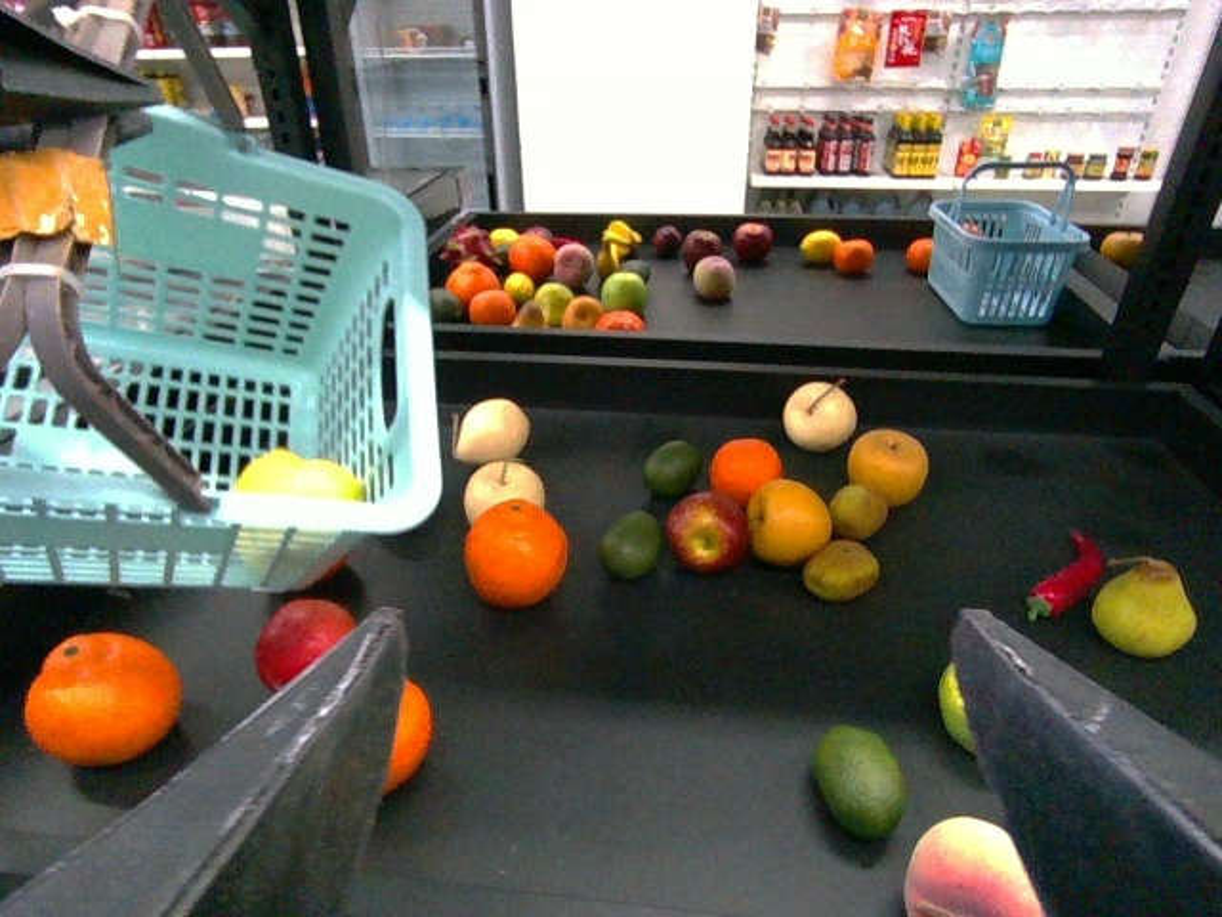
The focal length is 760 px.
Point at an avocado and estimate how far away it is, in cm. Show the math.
Location: (860, 776)
Edges: (821, 798), (900, 766)
Size in the image = √((900 − 821)² + (798 − 766)²) = 85 px
Real size ≈ 5.9 cm
Depth = focal length × real size / size in the image = 760 × 5.9 / 85 = 52.8 cm
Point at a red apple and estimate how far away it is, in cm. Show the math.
Location: (707, 528)
Edges: (700, 493), (713, 574)
Size in the image = √((713 − 700)² + (574 − 493)²) = 82 px
Real size ≈ 8.0 cm
Depth = focal length × real size / size in the image = 760 × 8.0 / 82 = 74.1 cm
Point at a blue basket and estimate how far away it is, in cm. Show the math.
Location: (1005, 258)
Edges: (935, 241), (1090, 246)
Size in the image = √((1090 − 935)² + (246 − 241)²) = 155 px
Real size ≈ 26.9 cm
Depth = focal length × real size / size in the image = 760 × 26.9 / 155 = 131.9 cm
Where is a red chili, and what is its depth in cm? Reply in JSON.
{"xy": [1070, 572], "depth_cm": 73.5}
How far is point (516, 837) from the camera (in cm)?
51.7
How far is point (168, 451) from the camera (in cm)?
34.6
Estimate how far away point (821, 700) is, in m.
0.623
